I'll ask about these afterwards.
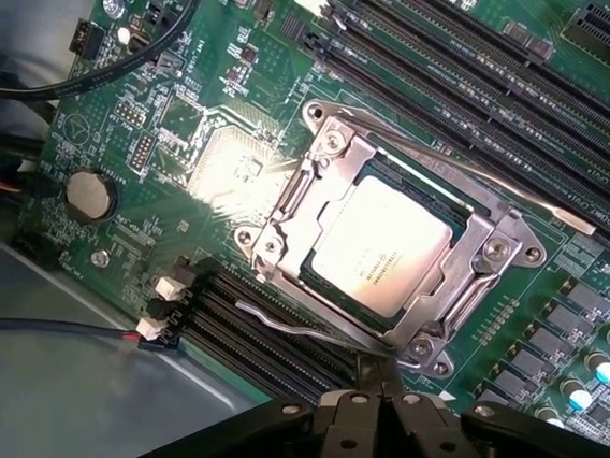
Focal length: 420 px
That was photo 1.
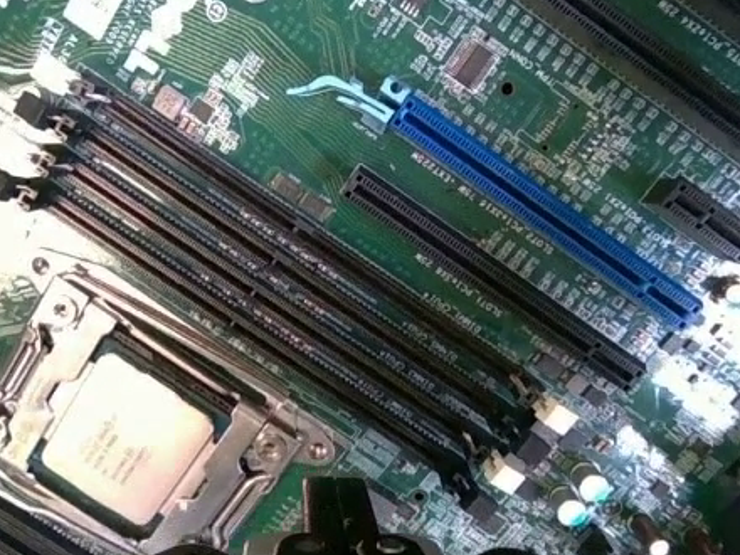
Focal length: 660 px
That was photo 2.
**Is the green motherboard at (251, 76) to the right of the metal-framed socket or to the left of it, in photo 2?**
right

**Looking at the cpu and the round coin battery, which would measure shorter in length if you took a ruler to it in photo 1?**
round coin battery

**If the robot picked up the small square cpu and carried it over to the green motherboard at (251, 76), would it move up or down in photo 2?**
up

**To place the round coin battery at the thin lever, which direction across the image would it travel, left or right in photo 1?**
right

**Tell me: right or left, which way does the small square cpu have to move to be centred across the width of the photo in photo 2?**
right

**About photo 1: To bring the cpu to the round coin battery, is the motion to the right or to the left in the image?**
left

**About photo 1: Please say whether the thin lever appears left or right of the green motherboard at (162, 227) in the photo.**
right

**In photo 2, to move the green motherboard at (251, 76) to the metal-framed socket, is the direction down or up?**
down

